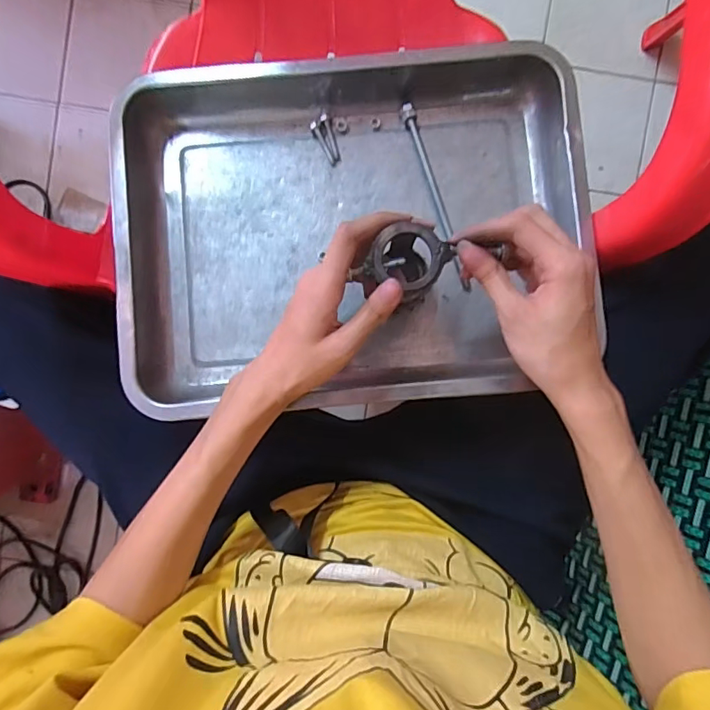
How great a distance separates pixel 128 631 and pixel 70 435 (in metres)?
0.222

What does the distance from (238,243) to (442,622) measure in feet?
1.164

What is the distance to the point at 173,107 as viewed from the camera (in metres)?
0.441

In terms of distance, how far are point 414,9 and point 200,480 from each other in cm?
46.8

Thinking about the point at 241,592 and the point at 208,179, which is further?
the point at 208,179

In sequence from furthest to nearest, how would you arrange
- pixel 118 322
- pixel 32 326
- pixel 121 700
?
pixel 32 326 → pixel 118 322 → pixel 121 700

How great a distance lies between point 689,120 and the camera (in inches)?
11.79

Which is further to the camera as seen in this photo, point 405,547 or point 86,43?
point 86,43

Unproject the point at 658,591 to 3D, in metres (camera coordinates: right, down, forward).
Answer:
(0.194, 0.151, 0.310)

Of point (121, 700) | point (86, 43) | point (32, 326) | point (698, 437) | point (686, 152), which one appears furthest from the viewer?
point (86, 43)

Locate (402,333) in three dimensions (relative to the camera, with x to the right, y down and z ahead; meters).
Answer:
(0.042, -0.019, 0.437)

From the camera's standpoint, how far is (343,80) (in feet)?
1.477

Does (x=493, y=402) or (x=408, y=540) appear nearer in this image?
(x=408, y=540)

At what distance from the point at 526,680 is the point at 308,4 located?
23.05 inches

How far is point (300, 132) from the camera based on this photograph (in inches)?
17.73

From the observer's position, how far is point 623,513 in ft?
1.024

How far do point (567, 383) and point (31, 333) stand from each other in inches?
17.66

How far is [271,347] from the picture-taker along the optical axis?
1.157ft

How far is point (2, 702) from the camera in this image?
277 mm

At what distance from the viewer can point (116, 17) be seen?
861 millimetres

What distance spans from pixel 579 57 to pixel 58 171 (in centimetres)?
93.2

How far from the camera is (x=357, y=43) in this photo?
48.2cm

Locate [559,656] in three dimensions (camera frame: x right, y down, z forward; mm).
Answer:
(154, 227, 365)
